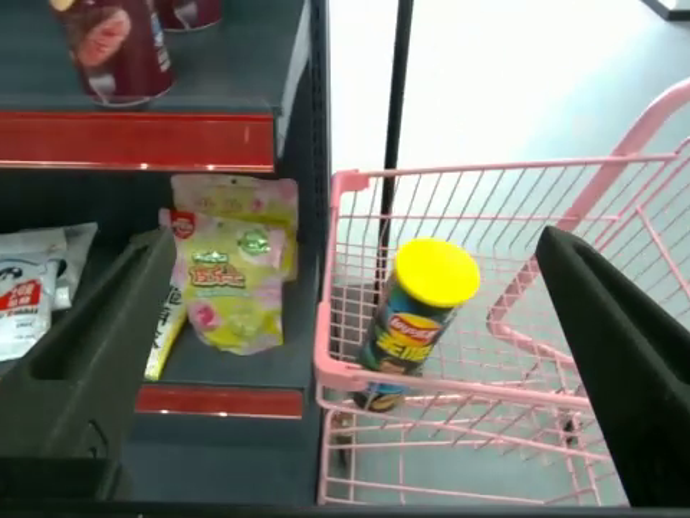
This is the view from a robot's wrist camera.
Estimate the distance from the camera to the spot at column 562, row 26.
(a) 2.01 m (b) 1.42 m (c) 1.01 m (d) 2.84 m
-> d
Estimate the camera's range to the spot at column 419, row 291.
(a) 0.18 m (b) 0.37 m
-> b
The spot at column 371, row 94 is how far from the camera?
(a) 2.23 m (b) 3.64 m
-> a
Straight-line distance, the spot at column 490, row 118 to the spot at column 155, row 471?
(a) 1.99 m (b) 2.99 m
-> a
When you look at this photo, can you tell me which of the two, the spot at column 469, row 102 or the spot at column 155, row 471, is positioned farther away from the camera that took it?
(a) the spot at column 469, row 102 (b) the spot at column 155, row 471
-> a
What's the depth to the spot at column 194, row 117?
(a) 0.33 m (b) 0.54 m
-> a
